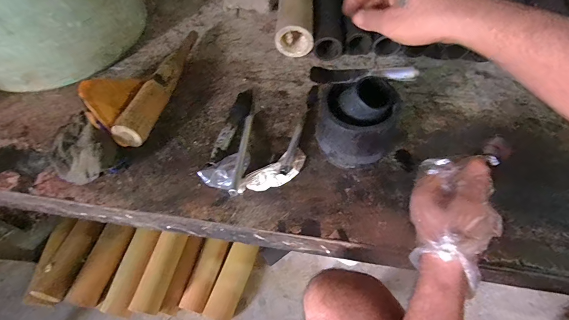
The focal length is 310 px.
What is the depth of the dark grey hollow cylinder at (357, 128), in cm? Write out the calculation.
Opposite edges: (358, 80), (358, 167)
True size across the line of sight ≈ 12.2 cm
Apparent size = 167 − 80 = 87 px
Depth = focal length × true size / apparent size = 310 × 12.2 / 87 = 43.5 cm
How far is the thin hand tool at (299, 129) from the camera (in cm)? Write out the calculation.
Opposite edges: (314, 85), (283, 172)
True size across the line of sight ≈ 15.2 cm
Apparent size = √((314 − 283)² + (172 − 85)²) = 92 px
Depth = focal length × true size / apparent size = 310 × 15.2 / 92 = 51.2 cm
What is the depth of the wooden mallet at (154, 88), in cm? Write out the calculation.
Opposite edges: (197, 33), (114, 141)
True size across the line of sight ≈ 24.4 cm
Apparent size = √((197 − 114)² + (141 − 33)²) = 136 px
Depth = focal length × true size / apparent size = 310 × 24.4 / 136 = 55.6 cm
